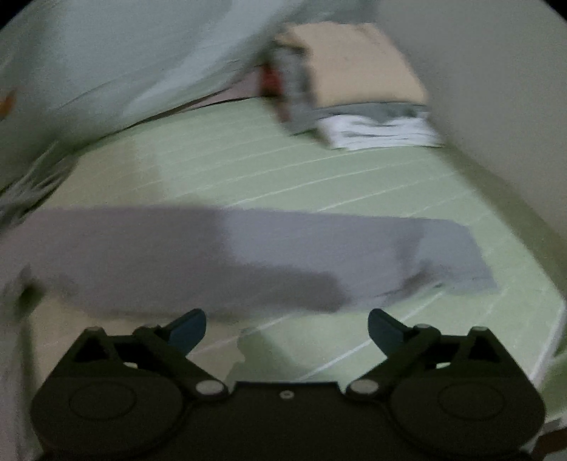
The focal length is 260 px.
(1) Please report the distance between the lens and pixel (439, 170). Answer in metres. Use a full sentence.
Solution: The photo places pixel (439, 170) at a depth of 0.370 meters.
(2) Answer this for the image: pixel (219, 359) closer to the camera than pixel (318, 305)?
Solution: Yes.
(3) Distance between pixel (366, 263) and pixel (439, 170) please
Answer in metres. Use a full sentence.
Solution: Between pixel (366, 263) and pixel (439, 170), the distance is 0.263 meters.
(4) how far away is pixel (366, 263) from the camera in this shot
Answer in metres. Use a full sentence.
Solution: The camera sees pixel (366, 263) at a depth of 0.236 meters.
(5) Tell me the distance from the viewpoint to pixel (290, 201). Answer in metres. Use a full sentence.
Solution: Measured from the camera, pixel (290, 201) is 0.291 meters away.
